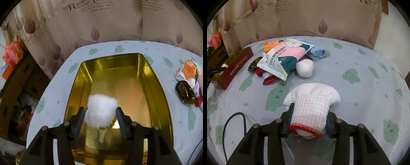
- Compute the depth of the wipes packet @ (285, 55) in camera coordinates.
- 148 millimetres
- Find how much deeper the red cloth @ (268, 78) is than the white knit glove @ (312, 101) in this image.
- 67 millimetres
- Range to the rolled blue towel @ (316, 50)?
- 195 millimetres
